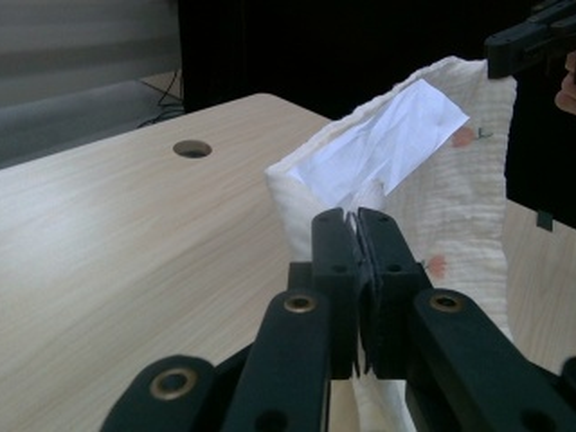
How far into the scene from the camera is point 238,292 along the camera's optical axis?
34.7 centimetres

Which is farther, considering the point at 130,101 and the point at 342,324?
the point at 130,101

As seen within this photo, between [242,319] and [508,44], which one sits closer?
[508,44]

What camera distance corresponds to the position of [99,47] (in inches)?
56.97

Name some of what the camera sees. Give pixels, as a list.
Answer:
- cloth (463, 193)
- label (382, 143)

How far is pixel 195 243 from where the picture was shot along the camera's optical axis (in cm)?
38.6

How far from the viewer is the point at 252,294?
347 mm

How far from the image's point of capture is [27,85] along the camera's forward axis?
133.4cm

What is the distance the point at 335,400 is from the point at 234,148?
0.365 metres

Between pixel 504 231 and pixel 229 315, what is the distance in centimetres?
36.2

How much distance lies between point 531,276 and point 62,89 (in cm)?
155.2

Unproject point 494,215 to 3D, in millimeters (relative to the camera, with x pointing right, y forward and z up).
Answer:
(139, 254, 1)

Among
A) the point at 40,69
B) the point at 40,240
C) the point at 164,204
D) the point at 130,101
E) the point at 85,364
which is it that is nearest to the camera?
the point at 85,364

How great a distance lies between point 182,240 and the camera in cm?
38.9

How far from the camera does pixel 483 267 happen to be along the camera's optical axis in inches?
10.03

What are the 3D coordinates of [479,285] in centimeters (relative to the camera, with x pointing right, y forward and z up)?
(12.9, 25.4, -4.7)

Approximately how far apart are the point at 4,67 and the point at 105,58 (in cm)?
32.4

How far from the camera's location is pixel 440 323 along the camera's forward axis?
0.208ft
